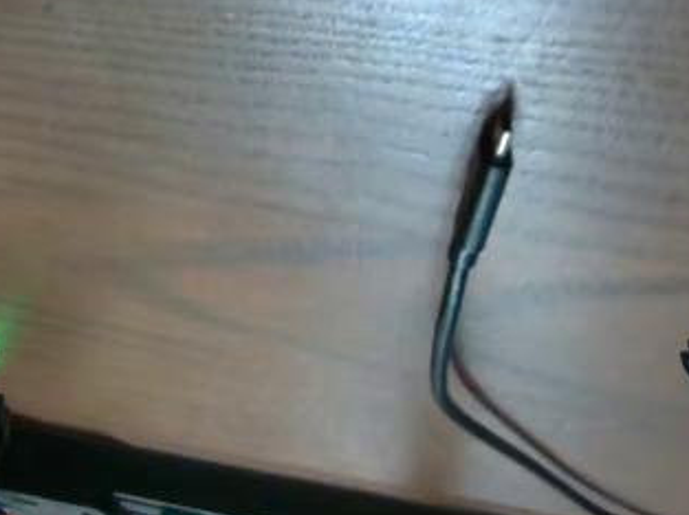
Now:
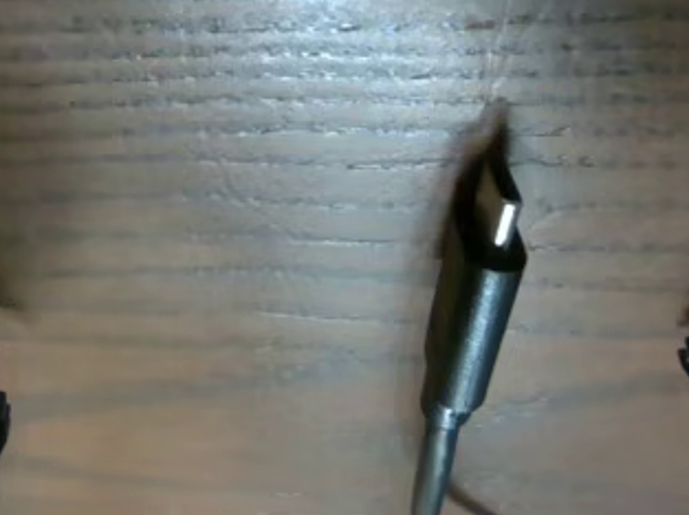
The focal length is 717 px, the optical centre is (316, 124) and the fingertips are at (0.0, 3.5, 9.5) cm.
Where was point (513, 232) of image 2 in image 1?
[508, 146]
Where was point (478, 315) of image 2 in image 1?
[484, 192]
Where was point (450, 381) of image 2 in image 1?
[465, 233]
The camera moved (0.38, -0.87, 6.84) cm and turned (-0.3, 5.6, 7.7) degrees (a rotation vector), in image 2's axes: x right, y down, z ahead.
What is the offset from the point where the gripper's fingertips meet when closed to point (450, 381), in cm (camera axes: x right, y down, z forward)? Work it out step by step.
Same point in image 1: (465, 233)
Lens distortion: small
Without the rotation = (465, 233) rotated by (0.3, -5.6, -7.7) degrees = (406, 212)
Shift in y = 212 - 381 = -169 px
Pixels from centre = 212 - 124 = 88 px
Depth = (focal length · move down - pixels from centre · move ahead) / shift = (717 · (-0.87) - 88 · 6.84) / (-169) = (-623.79 - 601.92) / (-169) = -1225.71 / (-169) = 7.3 cm
Right of the camera = (x - centre x) · depth / focal length = (450 - 316) · 7.3 / 717 = 1.4 cm
Down from the camera = (y - centre y) · depth / focal length = (381 - 124) · 7.3 / 717 = 2.6 cm
From the fingertips = (right, down, depth) - fingertips = (1.4, 2.6, 7.3) - (0.0, 3.5, 9.5) = (1.4, -0.9, -2.2) cm
Between the fingers? maybe
